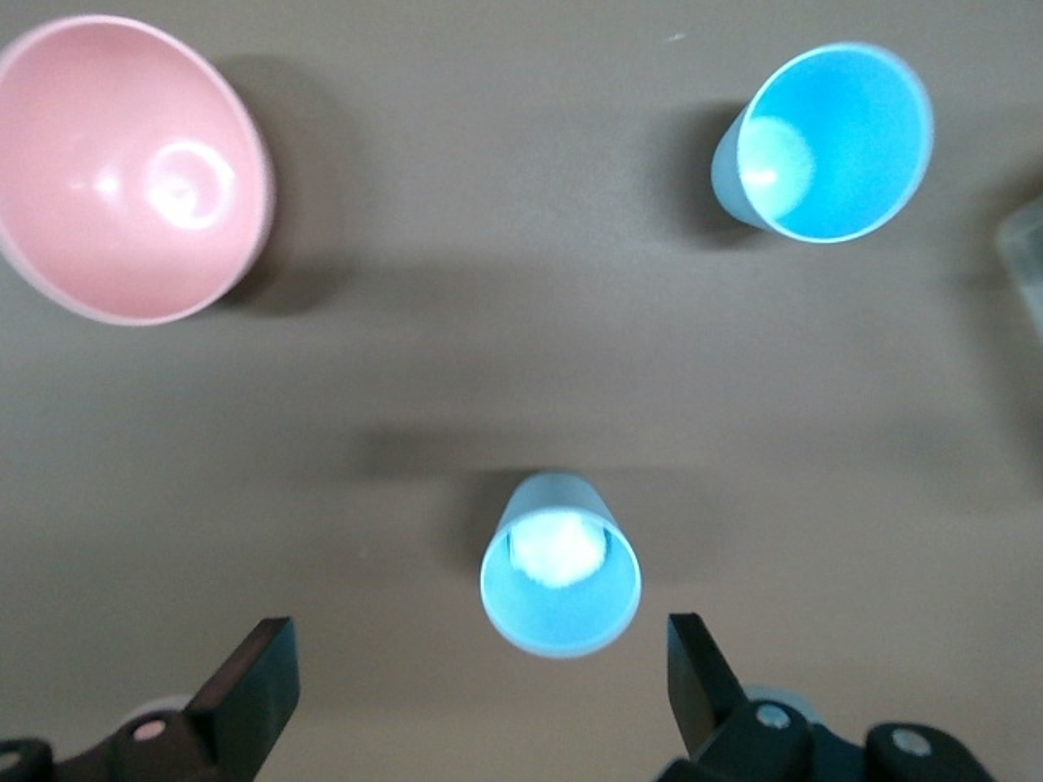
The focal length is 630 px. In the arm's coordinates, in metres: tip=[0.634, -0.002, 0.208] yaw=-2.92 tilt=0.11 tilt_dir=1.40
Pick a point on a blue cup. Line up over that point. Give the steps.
Blue cup: pixel (820, 162)
Going straight down, the gripper lands at: (518, 418)
Offset right in the image: about 0.155 m
Offset up in the image: about 0.138 m
Image right, in the arm's axes = (cos(yaw), sin(yaw)) = (cos(-2.92), sin(-2.92)) = (-0.976, -0.220)
Image up, in the arm's axes = (-sin(yaw), cos(yaw)) = (0.220, -0.976)
Move = offset right * image right + offset up * image up = 0.155 * (-0.976, -0.220) + 0.138 * (0.220, -0.976) = (-0.121, -0.169) m
New position = tip + move = (0.634, -0.002) + (-0.121, -0.169) = (0.513, -0.171) m
Distance to move = sqrt((-0.121)^2 + (-0.169)^2) = 0.208 m
Lined up before the move (within 0.02 m)? 0.208 >= 0.02, so no
